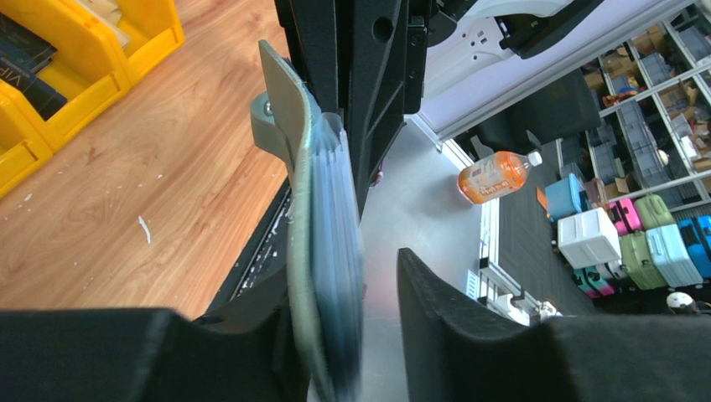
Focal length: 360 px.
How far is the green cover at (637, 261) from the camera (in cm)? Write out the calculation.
True span: about 56.8 cm
Endpoints: (626, 236), (650, 289)
Span in the image = sqrt((650 - 626)^2 + (289 - 236)^2) = 58 px
Distance = focal length * true span / span in the image = 360 * 56.8 / 58 = 352.6 cm
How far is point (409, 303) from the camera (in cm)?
10.8
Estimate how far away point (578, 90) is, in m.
2.475
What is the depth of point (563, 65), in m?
0.762
